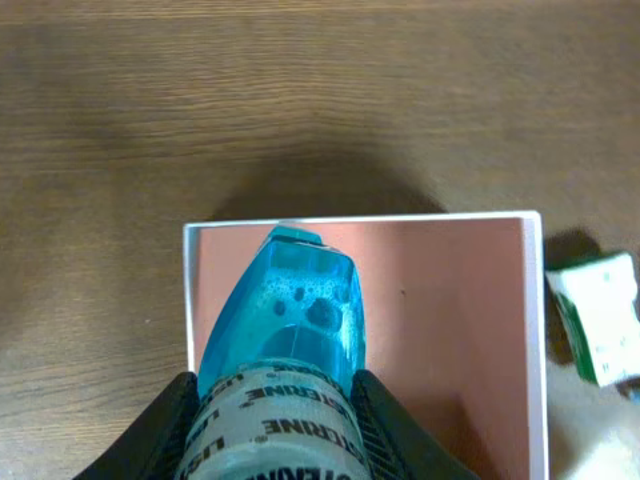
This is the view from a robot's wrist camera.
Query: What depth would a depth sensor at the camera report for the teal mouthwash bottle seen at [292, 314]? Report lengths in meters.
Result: About 0.098 m from the camera.
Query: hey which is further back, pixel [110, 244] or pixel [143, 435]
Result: Looks like pixel [110, 244].
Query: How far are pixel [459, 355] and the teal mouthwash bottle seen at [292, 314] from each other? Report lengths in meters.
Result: Estimated: 0.272 m.
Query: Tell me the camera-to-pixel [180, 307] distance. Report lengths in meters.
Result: That's 0.302 m.
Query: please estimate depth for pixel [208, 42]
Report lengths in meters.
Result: 0.307 m or so.
